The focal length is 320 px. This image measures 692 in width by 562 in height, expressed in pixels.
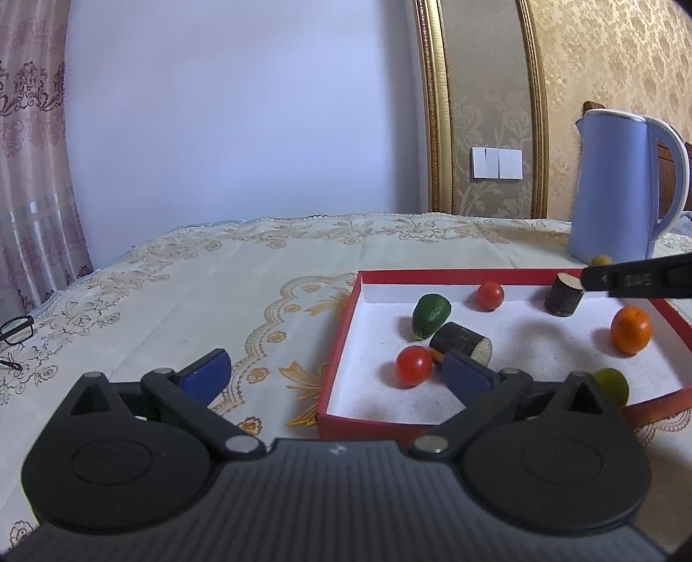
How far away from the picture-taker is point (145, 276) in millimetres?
452

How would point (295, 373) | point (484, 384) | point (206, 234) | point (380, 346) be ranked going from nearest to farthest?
point (484, 384)
point (295, 373)
point (380, 346)
point (206, 234)

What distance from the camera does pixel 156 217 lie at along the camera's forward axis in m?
0.953

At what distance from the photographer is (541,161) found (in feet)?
2.675

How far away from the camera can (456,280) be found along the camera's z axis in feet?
1.008

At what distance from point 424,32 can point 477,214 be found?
1.834 feet

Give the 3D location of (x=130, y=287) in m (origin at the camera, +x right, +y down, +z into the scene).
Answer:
(-0.310, 0.021, 0.412)

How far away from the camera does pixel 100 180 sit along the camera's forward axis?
2.918ft

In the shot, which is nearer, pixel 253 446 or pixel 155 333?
pixel 253 446

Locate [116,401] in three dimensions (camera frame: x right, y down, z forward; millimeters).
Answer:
(-60, 35, 68)

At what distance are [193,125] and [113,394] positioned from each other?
1002 millimetres

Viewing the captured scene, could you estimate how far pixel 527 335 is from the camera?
0.245 metres

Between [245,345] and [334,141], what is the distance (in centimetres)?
76.9

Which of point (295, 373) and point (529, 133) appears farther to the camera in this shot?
point (529, 133)

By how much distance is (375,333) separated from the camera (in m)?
0.277

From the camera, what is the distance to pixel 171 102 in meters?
0.820

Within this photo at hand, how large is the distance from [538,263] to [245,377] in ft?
1.308

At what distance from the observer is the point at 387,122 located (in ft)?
2.875

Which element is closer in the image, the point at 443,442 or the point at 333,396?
the point at 443,442

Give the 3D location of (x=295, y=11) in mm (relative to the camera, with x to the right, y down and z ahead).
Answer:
(-128, -793, 733)

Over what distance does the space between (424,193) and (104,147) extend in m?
1.091

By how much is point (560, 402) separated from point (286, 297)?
1.036 ft

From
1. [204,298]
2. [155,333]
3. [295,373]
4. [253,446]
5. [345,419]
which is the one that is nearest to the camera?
[253,446]
